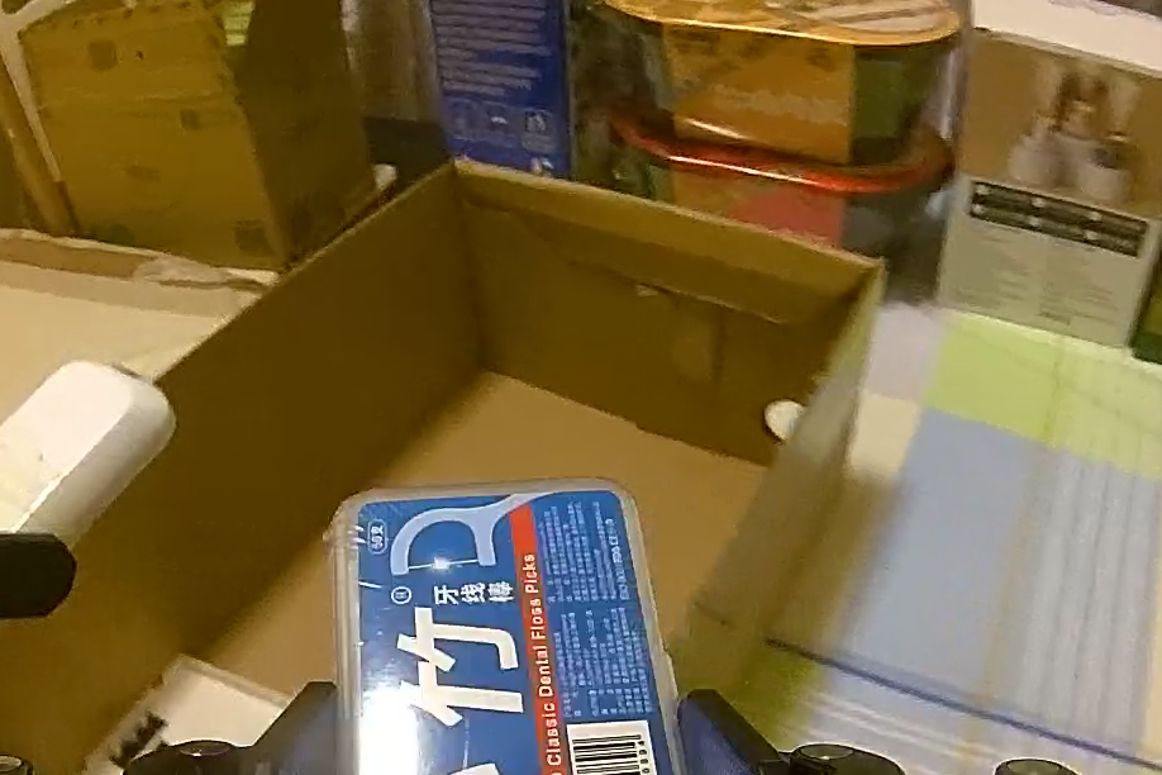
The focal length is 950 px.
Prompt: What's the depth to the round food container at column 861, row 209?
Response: About 48.8 cm.

